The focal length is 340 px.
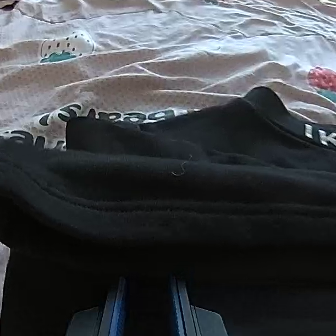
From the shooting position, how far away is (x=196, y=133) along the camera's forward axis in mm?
227

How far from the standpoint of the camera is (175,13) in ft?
1.418

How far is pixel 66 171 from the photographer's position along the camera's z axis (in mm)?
116

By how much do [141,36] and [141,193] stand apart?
297mm

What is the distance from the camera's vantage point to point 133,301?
11.5 centimetres

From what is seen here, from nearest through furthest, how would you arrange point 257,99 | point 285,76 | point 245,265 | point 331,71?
1. point 245,265
2. point 257,99
3. point 285,76
4. point 331,71

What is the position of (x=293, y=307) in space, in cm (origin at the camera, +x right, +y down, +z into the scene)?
(5.7, 6.0, 13.5)

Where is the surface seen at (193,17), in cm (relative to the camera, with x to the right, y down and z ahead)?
(3.7, -20.5, 42.8)

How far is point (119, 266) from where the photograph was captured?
0.114m

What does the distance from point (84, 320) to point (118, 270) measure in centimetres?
3.1

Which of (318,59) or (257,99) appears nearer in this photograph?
(257,99)

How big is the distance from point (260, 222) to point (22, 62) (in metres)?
0.290

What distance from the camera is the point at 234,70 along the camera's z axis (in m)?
0.321

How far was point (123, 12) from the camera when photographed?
1.401 ft

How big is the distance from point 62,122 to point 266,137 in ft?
0.474

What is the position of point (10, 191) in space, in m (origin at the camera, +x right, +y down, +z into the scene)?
(-0.049, 0.007, 0.099)

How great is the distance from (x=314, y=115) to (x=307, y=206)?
7.41 inches

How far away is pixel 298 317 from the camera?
13.2cm

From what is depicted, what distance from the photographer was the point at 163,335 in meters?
0.112

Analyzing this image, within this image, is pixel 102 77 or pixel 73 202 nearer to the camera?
pixel 73 202

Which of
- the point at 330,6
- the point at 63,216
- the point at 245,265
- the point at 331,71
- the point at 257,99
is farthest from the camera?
the point at 330,6

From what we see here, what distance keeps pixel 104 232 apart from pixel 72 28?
0.347 metres

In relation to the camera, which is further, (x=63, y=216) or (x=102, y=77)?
(x=102, y=77)
